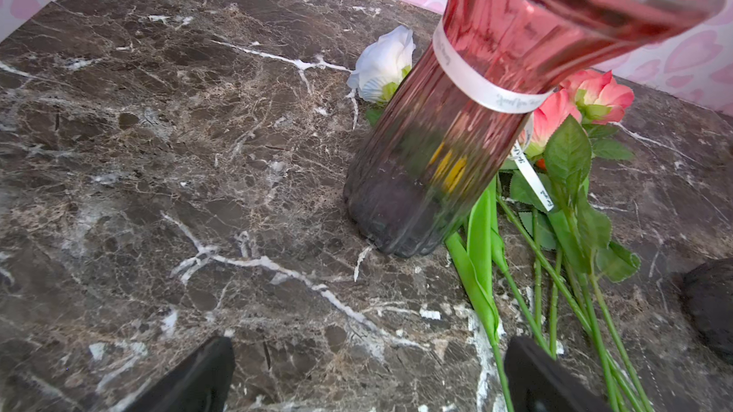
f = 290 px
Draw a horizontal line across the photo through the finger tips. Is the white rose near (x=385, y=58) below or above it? Above
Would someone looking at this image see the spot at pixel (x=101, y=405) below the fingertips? Yes
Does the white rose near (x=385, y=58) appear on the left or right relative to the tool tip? Right
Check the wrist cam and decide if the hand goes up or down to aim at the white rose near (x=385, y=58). Up
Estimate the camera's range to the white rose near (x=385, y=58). 11.0 in
